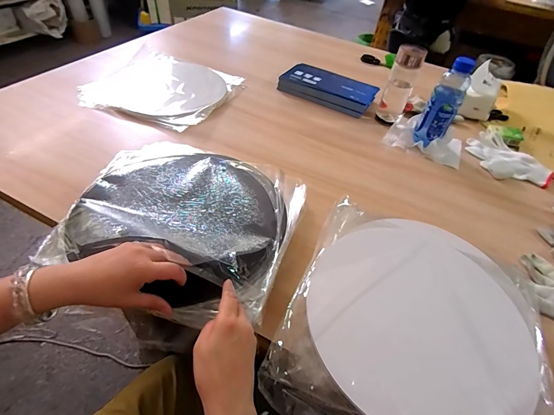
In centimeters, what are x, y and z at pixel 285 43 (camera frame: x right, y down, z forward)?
(3.0, -60.1, 117.0)

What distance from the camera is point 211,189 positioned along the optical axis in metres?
0.544

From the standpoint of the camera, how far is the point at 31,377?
1.036m

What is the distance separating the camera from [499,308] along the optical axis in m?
0.462

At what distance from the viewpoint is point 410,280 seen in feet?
1.573

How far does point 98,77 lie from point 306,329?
0.828m

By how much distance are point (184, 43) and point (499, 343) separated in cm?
113.5

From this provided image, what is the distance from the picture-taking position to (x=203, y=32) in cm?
117.8

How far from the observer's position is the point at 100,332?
3.782ft

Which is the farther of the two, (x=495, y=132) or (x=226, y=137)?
(x=495, y=132)

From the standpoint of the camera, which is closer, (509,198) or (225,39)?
(509,198)

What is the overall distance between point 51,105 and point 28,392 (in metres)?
0.897

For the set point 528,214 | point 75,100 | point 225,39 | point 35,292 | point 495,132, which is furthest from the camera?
point 225,39

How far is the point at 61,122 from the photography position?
28.20 inches

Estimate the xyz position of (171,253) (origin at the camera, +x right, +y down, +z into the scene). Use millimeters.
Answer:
(-128, 56, 390)

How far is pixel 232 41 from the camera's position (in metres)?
1.174

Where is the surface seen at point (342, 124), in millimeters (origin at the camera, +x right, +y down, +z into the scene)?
(172, -217, 841)

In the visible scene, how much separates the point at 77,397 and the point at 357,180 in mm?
1095

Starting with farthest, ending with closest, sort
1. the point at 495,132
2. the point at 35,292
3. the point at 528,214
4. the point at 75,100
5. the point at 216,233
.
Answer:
the point at 495,132 → the point at 75,100 → the point at 528,214 → the point at 216,233 → the point at 35,292

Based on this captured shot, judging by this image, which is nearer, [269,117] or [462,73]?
[462,73]

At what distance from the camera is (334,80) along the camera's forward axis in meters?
0.927

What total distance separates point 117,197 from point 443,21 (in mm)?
2061

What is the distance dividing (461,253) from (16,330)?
139.0 cm
